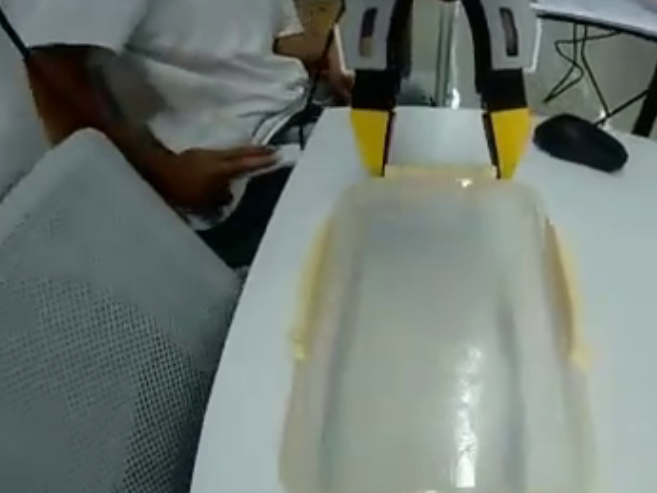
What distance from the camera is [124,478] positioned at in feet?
0.628

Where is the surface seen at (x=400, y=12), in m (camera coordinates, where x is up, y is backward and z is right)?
(0.129, -0.189, 0.029)

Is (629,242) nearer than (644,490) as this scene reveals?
No

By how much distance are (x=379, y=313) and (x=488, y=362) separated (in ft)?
0.145

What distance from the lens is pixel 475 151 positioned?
376mm

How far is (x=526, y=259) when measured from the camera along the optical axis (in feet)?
0.489

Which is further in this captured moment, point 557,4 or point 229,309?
point 557,4

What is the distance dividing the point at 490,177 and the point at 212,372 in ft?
0.713

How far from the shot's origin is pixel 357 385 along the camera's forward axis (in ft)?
0.436

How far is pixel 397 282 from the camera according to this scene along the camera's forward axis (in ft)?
0.509

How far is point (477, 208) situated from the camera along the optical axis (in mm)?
171

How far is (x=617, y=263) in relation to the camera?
25.6cm

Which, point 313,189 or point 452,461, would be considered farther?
point 313,189

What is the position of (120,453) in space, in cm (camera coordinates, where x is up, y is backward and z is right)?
(-11.1, -19.6, -13.3)

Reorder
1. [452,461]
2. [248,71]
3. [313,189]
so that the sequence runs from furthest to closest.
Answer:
[248,71]
[313,189]
[452,461]

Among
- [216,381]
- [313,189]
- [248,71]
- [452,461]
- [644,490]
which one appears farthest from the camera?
[248,71]

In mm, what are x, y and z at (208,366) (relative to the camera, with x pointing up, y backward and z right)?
(-79, -266, -87)

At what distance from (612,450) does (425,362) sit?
14.9 cm

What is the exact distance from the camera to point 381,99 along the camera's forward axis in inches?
8.00

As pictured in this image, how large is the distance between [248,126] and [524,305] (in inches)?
23.96

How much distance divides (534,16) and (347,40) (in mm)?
95

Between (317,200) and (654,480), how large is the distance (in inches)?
13.06

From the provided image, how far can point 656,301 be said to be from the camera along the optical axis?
0.226 meters
